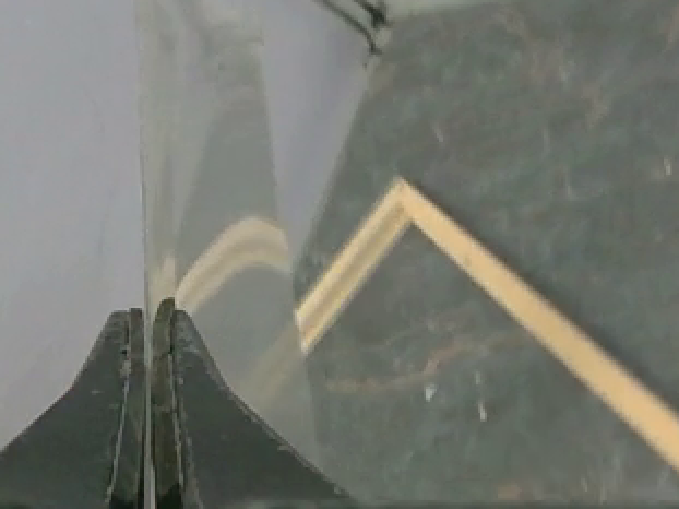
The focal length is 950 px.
Q: Q: distance between the surface at <343, 459> and the surface at <339, 182> (cm)? Leave out the unit.
A: 24.7
Q: Q: distance between the surface at <31, 171> and the surface at <367, 269> (cm)? Leave out the unit.
A: 28.1
Q: Q: distance between the surface at <84, 101> and the surface at <33, 77> (cm)? Leave out the unit.
A: 4.8
